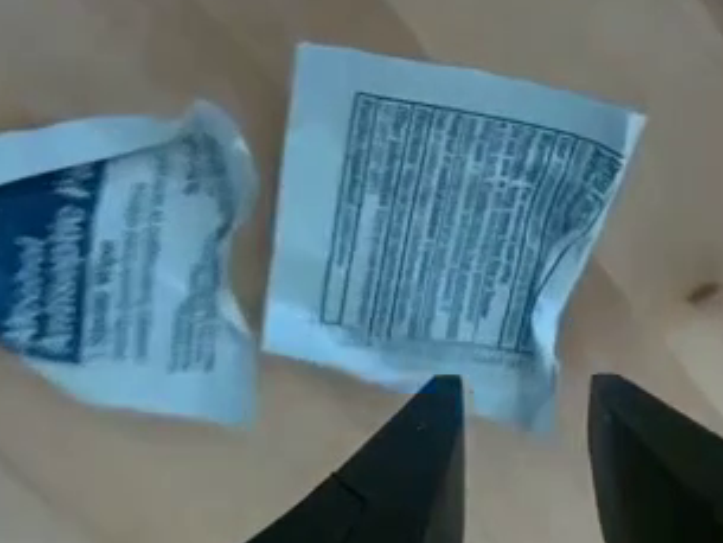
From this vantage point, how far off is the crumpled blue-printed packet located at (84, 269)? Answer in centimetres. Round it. Its depth is about 11 cm.
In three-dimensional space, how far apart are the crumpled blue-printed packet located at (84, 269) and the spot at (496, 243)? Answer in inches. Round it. approx 2 in
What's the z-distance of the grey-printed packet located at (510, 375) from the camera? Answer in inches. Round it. 4 in from the camera.
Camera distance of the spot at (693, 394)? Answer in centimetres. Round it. The depth is 11 cm.
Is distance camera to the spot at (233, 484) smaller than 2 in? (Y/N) N
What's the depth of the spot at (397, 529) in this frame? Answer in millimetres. It's about 64 mm away.
